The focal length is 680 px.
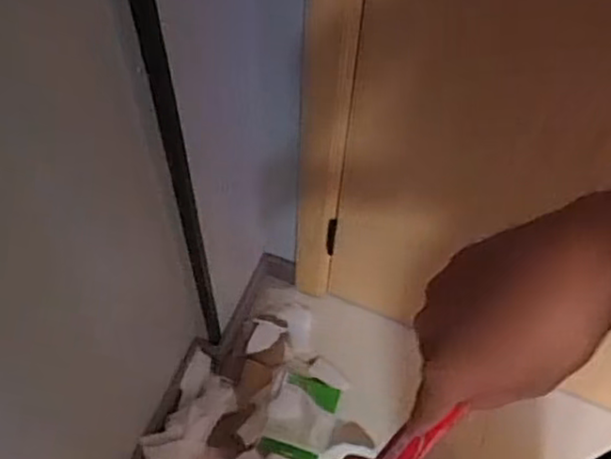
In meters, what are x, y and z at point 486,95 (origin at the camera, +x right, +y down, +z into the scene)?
(0.244, -0.181, 0.943)

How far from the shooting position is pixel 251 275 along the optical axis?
4.883 ft

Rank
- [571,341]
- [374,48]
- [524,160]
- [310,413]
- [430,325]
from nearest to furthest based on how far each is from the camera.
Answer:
1. [571,341]
2. [430,325]
3. [374,48]
4. [524,160]
5. [310,413]

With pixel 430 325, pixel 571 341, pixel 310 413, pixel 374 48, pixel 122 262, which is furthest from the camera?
pixel 310 413

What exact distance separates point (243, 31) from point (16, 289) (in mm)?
560

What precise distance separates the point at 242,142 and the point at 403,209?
0.918 ft

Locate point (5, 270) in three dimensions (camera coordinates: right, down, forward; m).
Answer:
(-0.481, 0.066, 1.062)

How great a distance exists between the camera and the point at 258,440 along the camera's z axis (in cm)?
125.7

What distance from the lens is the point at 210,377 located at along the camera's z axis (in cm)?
133.1

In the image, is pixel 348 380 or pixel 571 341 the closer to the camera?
pixel 571 341

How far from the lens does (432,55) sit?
0.905m

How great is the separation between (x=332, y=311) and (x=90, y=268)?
563 millimetres

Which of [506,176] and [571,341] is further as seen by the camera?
[506,176]

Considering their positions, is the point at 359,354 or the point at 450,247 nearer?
the point at 450,247

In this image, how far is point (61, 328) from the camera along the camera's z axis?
3.784 ft

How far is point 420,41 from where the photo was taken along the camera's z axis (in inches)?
35.06

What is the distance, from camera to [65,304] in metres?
1.134

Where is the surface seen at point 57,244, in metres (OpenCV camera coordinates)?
(-0.392, 0.023, 1.056)

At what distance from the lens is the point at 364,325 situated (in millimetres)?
1456

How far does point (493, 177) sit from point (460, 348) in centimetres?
75.6

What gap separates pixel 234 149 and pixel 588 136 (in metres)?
0.526

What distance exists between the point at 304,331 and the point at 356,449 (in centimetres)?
27.3

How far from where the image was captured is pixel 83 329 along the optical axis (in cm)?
116.5
